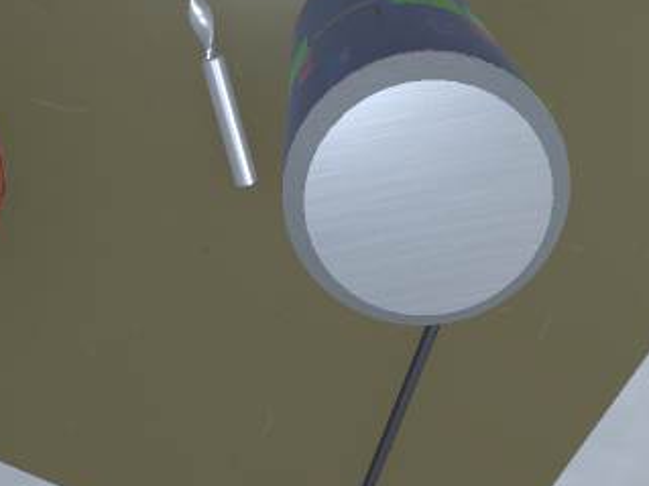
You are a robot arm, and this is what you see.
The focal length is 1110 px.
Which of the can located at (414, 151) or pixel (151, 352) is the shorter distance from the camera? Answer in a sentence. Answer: Looking at the can located at (414, 151) and pixel (151, 352), the camera sits closer to the can located at (414, 151).
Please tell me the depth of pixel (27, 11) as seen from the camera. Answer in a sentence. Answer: By my estimate, pixel (27, 11) is 32.0 centimeters from the camera.
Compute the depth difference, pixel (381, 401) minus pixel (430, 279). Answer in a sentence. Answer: The depth gap between pixel (430, 279) and the farther pixel (381, 401) is 16.2 centimeters.
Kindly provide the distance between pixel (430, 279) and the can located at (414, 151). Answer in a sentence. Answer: The distance separating pixel (430, 279) and the can located at (414, 151) is roughly 2.5 centimeters.
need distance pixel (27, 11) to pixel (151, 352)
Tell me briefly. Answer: The 3D distance between pixel (27, 11) and pixel (151, 352) comes to 11.4 centimeters.
